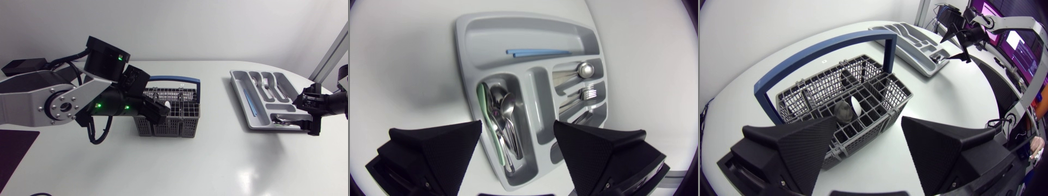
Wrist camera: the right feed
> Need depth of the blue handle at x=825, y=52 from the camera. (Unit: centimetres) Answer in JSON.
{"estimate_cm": 11.7}
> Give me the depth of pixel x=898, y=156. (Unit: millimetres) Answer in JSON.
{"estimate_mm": 247}
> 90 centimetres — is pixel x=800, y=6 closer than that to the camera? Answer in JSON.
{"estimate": true}
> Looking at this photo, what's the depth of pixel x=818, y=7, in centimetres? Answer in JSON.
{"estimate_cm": 49.6}
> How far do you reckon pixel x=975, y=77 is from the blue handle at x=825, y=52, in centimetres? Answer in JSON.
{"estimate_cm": 71.6}
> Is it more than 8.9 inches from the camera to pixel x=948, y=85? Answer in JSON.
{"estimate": true}
